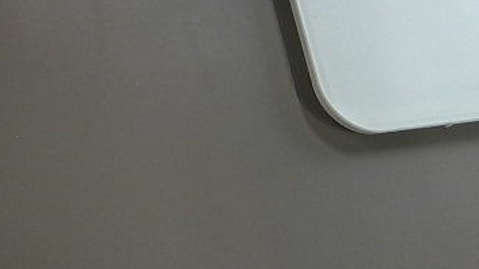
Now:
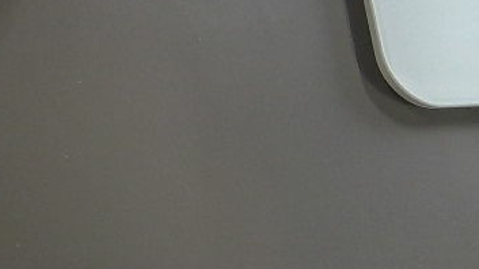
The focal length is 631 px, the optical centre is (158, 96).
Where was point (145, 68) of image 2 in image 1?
[83, 117]
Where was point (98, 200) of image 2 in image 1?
[40, 253]
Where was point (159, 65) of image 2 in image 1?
[97, 113]
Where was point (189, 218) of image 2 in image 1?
[134, 263]
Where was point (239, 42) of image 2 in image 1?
[177, 83]
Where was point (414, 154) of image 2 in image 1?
[358, 180]
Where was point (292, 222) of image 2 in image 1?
[239, 258]
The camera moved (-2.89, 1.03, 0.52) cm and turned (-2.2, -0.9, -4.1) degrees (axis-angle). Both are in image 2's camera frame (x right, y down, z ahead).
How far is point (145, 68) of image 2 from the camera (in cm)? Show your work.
Same point in image 1: (83, 117)
Lens distortion: small
Without the rotation = (83, 117) rotated by (2.2, 0.9, 4.1) degrees = (93, 88)
Parallax in x = 93 − 145 = -52 px
Pixels from centre = 93 − 158 = -65 px
Depth = (focal length × move right − pixels from centre × move ahead) ÷ parallax = (631 × (-2.89) − (-65) × 0.52) ÷ (-52) = (-1823.59 − (-33.8)) ÷ (-52) = -1789.79 ÷ (-52) = 34.4 cm
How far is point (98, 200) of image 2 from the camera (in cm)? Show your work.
Same point in image 1: (40, 253)
Lens distortion: small
Without the rotation = (40, 253) rotated by (2.2, 0.9, 4.1) degrees = (41, 219)
Parallax in x = 41 − 98 = -57 px
Pixels from centre = 41 − 158 = -117 px
Depth = (focal length × move right − pixels from centre × move ahead) ÷ parallax = (631 × (-2.89) − (-117) × 0.52) ÷ (-57) = (-1823.59 − (-60.84)) ÷ (-57) = -1762.75 ÷ (-57) = 30.9 cm
